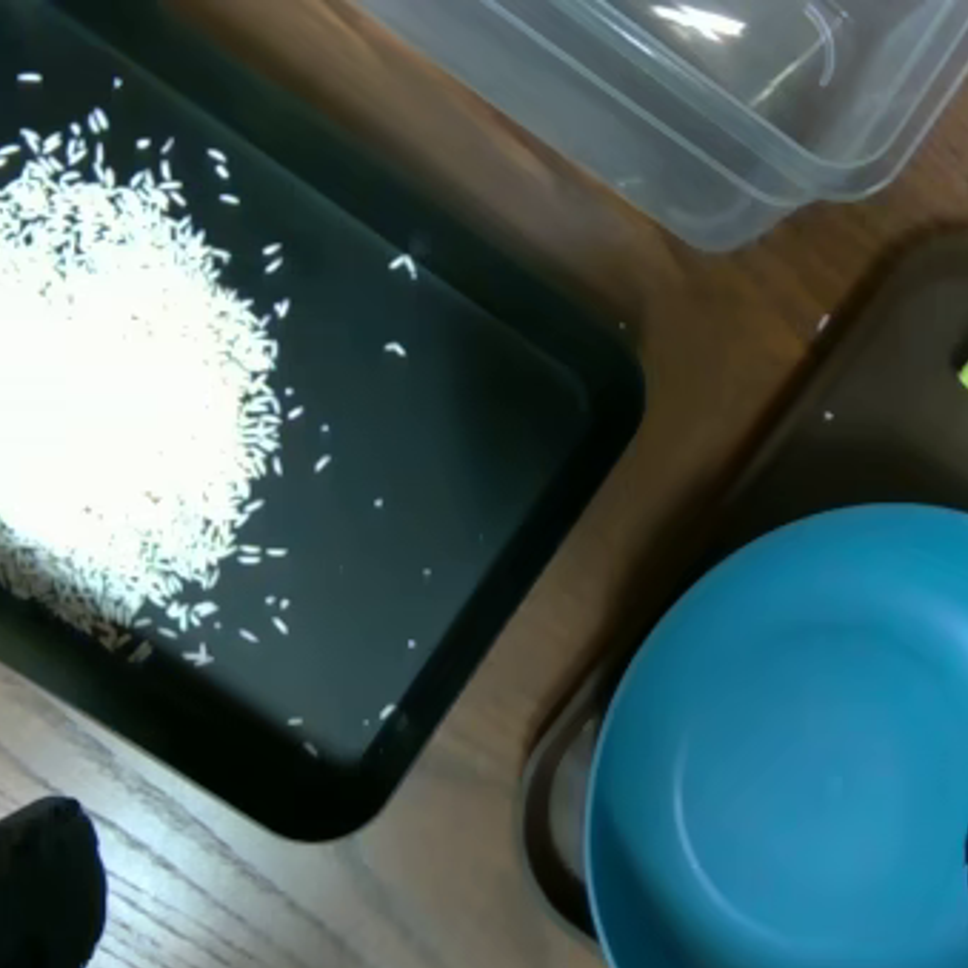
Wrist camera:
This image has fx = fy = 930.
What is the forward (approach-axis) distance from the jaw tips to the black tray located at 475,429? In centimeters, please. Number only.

23.5

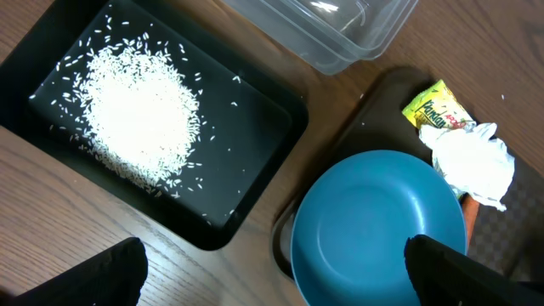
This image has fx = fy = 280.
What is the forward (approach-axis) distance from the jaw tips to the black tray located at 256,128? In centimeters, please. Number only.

23.4

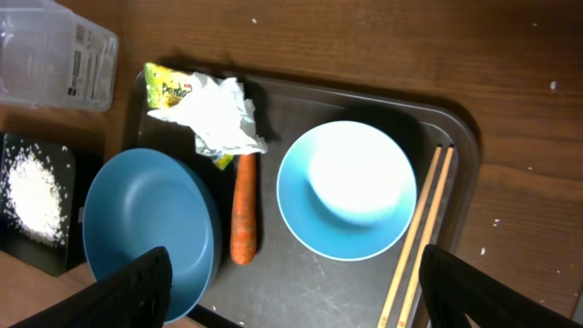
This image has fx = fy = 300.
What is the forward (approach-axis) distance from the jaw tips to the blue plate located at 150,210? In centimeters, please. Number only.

25.5

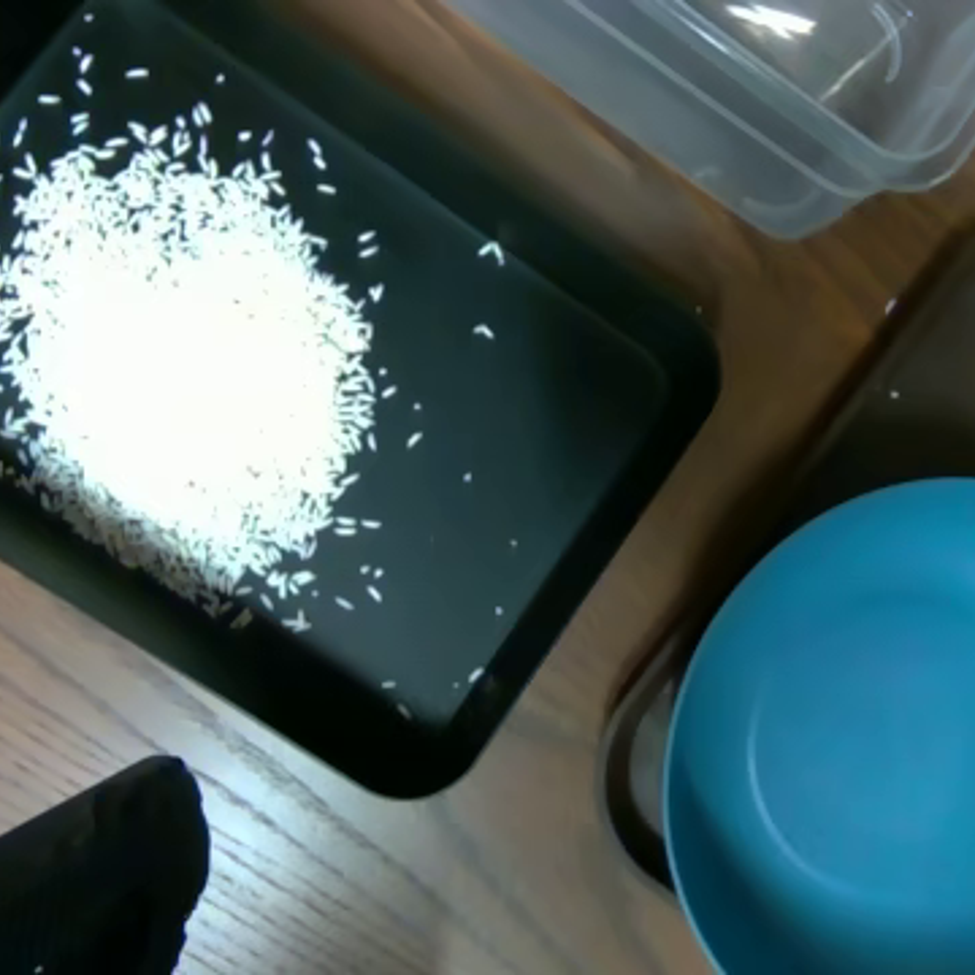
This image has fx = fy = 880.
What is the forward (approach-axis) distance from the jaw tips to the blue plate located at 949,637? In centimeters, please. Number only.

21.0

